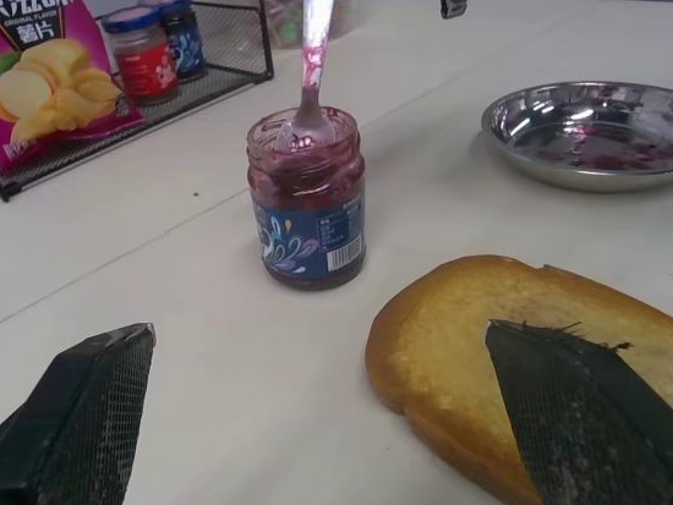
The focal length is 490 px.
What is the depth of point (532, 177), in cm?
31.3
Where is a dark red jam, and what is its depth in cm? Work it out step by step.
Pixel: (305, 185)
Endpoints: (254, 200), (364, 197)
Size in pixels = √((364 - 254)² + (200 - 197)²) = 110 px
True size ≈ 5.3 cm
Depth = focal length · true size / size in pixels = 490 · 5.3 / 110 = 23.6 cm
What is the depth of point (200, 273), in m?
0.287
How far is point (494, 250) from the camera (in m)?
0.269
